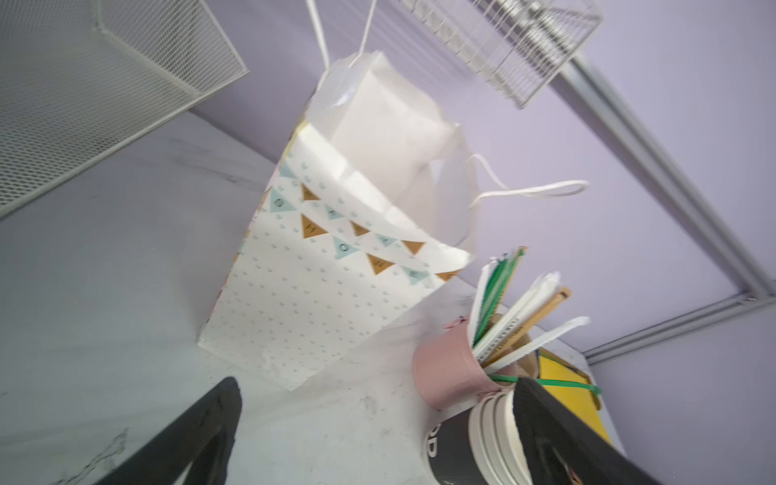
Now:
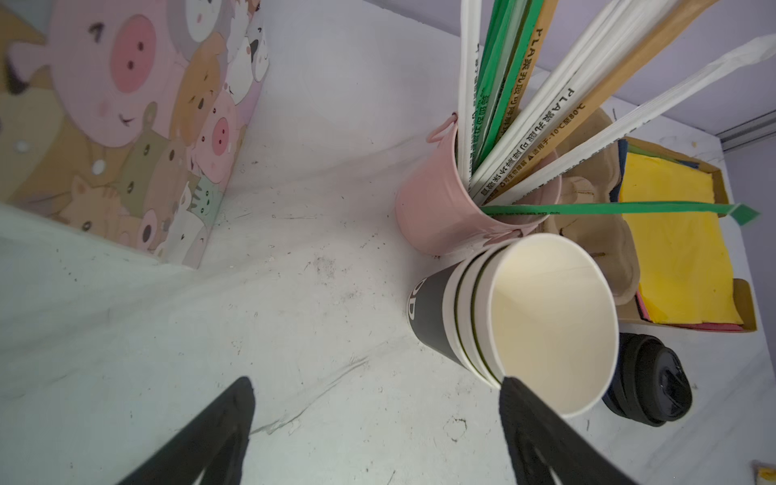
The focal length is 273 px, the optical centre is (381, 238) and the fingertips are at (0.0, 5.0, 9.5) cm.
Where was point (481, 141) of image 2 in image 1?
[474, 333]
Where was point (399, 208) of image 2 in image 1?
[416, 368]
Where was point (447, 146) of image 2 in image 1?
[461, 333]
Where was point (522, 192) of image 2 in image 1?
[497, 368]
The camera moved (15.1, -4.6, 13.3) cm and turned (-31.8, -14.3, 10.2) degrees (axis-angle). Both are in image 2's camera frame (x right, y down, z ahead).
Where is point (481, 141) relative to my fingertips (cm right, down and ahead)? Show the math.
In image 1: (474, 333)
Lens distortion: small
Corrected for the turn = (474, 333) rotated by (31.8, 14.3, -10.2) degrees = (561, 152)
Shift in x = 561 − 481 = 80 px
Pixels from centre = 561 − 381 = 180 px
Depth = (focal length × move right − pixels from centre × move ahead) / shift = (273 × 15.1 − 180 × 13.3) / 80 = (4122.3 − 2394) / 80 = 1728.3 / 80 = 21.6 cm
Right of the camera ≈ 7.9 cm
Down from the camera ≈ -7.2 cm
Offset = (right, down, depth) − fingertips = (7.9, -7.2, 21.6) − (0.0, 5.0, 9.5) = (7.9, -12.2, 12.1) cm
Between the fingers? no
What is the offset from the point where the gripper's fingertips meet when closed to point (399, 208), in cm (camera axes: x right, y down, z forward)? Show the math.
In image 1: (416, 368)
Lens distortion: small
Corrected for the turn = (416, 368) rotated by (31.8, 14.3, -10.2) degrees = (493, 197)
Shift in x = 493 − 399 = 94 px
Pixels from centre = 493 − 381 = 112 px
Depth = (focal length × move right − pixels from centre × move ahead) / shift = (273 × 15.1 − 112 × 13.3) / 94 = (4122.3 − 1489.6) / 94 = 2632.7 / 94 = 28.0 cm
Right of the camera ≈ 1.9 cm
Down from the camera ≈ -2.9 cm
Offset = (right, down, depth) − fingertips = (1.9, -2.9, 28.0) − (0.0, 5.0, 9.5) = (1.9, -7.9, 18.5) cm
Between the fingers? no
